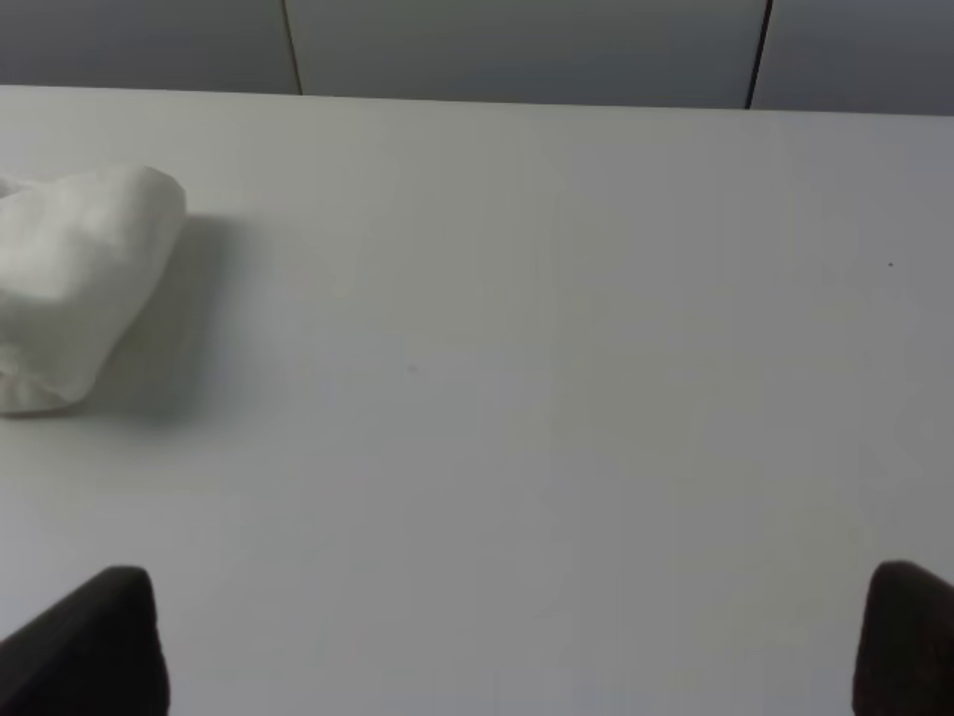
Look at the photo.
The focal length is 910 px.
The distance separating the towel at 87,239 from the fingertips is 39.4 cm.
